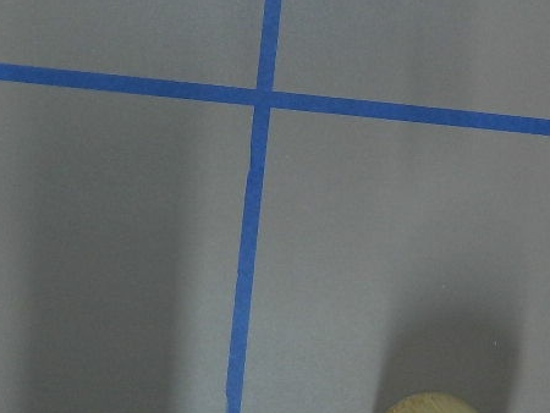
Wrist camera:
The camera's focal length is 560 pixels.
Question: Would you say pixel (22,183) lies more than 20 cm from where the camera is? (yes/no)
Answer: Yes

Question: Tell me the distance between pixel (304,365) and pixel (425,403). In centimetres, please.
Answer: 7.5 cm

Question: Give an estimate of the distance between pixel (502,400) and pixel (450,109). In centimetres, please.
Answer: 18.3 cm

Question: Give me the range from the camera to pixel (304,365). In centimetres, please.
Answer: 34.7 cm

